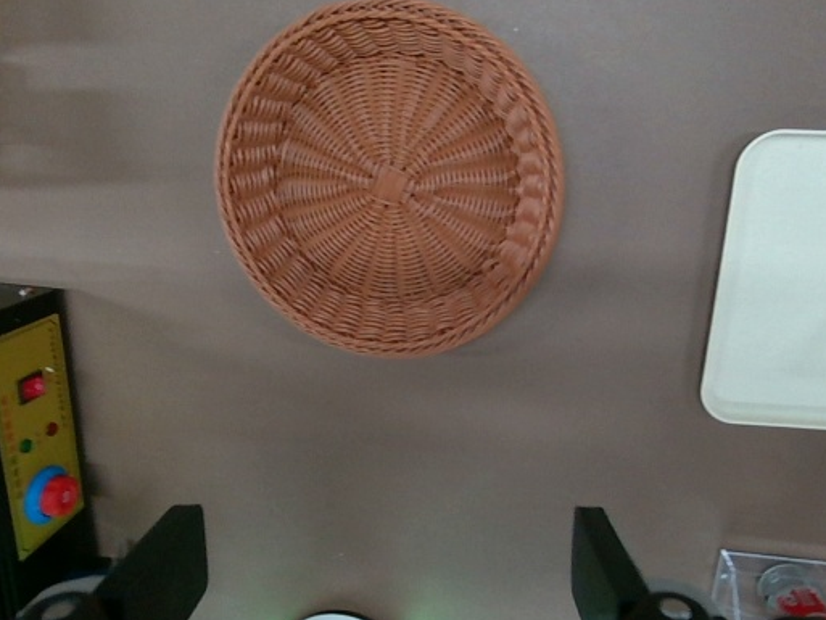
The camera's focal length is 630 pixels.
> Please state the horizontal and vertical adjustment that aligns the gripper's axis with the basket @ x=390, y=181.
0.030 m to the left; 0.105 m up
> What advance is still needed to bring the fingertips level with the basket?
about 0.416 m
